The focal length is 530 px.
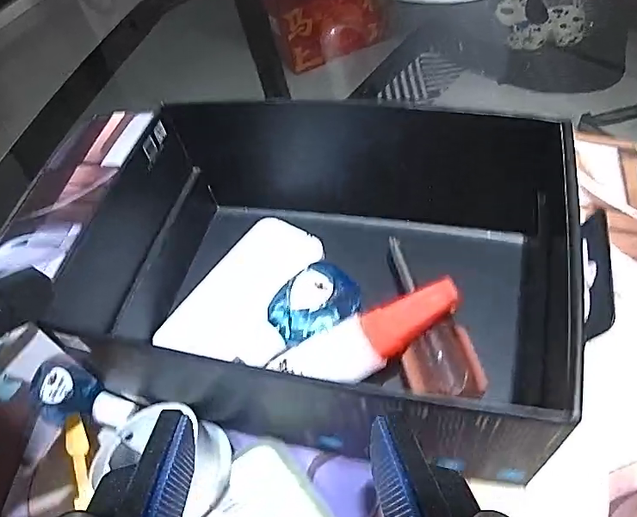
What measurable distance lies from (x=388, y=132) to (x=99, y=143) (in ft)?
0.76

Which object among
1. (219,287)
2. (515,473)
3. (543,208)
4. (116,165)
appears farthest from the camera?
(116,165)

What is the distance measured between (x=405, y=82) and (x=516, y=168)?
6.12 inches

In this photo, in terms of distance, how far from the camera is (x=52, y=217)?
309mm

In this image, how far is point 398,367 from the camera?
20.6 cm

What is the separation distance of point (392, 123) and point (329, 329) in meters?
0.09

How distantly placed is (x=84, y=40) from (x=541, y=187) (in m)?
1.77

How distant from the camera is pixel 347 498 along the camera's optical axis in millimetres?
181

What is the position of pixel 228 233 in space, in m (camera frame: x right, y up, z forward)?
(-0.046, 0.013, 0.267)

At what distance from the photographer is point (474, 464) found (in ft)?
0.53

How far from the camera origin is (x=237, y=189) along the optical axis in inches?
10.38

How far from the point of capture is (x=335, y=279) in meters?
0.22

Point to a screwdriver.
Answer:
(430,333)

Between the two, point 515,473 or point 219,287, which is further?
point 219,287

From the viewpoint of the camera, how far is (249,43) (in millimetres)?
408

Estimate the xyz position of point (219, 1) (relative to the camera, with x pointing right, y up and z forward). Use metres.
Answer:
(-0.096, 0.262, 0.483)

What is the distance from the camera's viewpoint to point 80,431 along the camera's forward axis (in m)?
0.20

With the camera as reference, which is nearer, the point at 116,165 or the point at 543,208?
the point at 543,208
